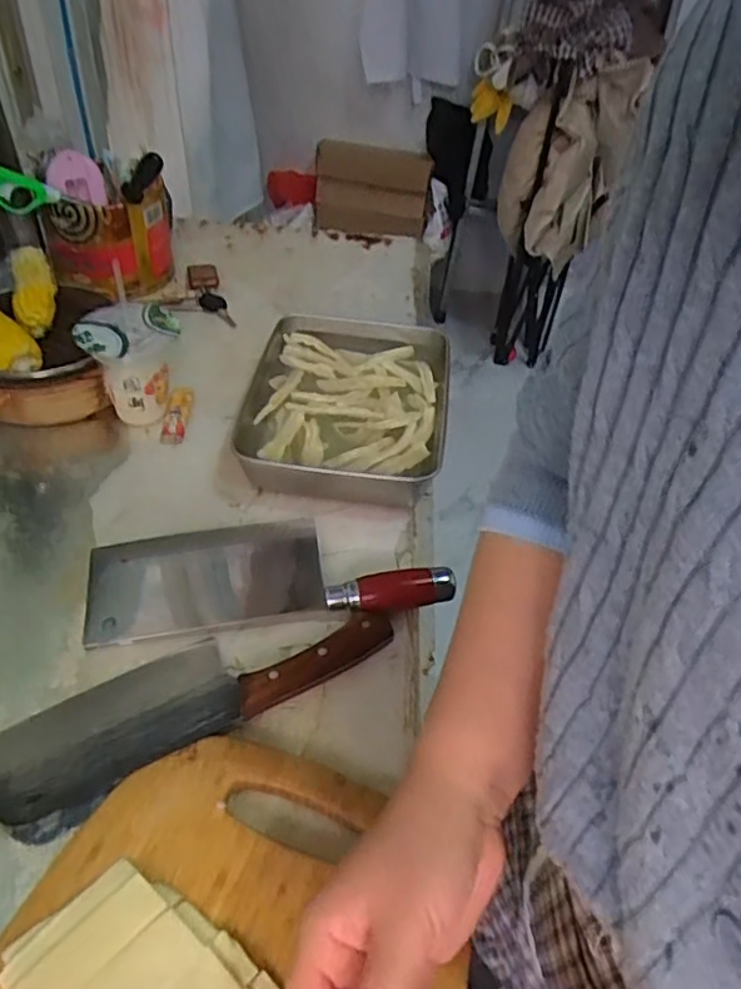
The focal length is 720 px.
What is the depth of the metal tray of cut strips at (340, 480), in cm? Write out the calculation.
Opposite edges: (234, 421), (447, 421)
Physical size ≈ 21.2 cm
Size in pixels = 447 - 234 = 213 px
Depth = focal length × physical size / size in pixels = 720 × 21.2 / 213 = 71.7 cm
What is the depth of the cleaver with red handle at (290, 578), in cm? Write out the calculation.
Opposite edges: (84, 614), (452, 571)
Physical size ≈ 30.0 cm
Size in pixels = √((452 - 84)² + (614 - 571)²) = 371 px
Depth = focal length × physical size / size in pixels = 720 × 30.0 / 371 = 58.2 cm
